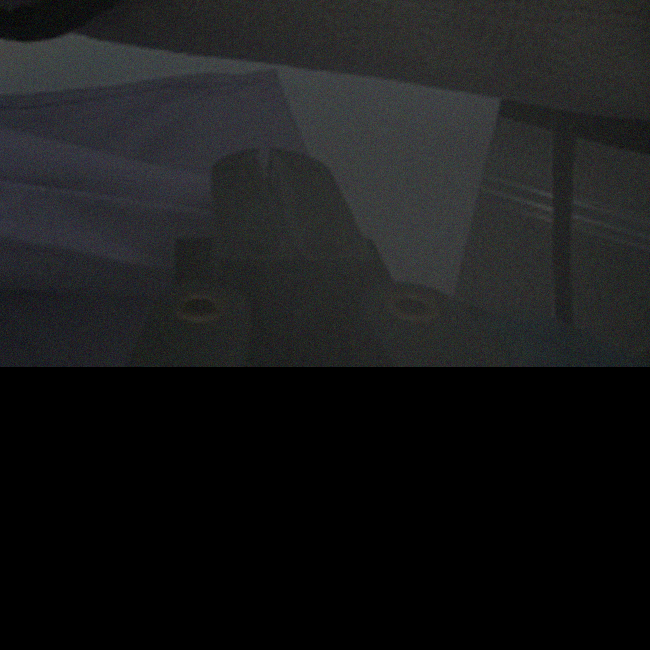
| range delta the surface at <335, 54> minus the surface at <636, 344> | -0.992 m |
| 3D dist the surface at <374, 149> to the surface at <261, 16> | 0.217 m |
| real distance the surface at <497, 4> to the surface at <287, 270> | 0.105 m |
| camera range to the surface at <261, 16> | 0.171 m |
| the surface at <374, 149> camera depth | 0.382 m |
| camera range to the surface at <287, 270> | 0.082 m |
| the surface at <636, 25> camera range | 0.163 m |
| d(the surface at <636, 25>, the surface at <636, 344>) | 1.138 m |
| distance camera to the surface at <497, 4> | 0.161 m |
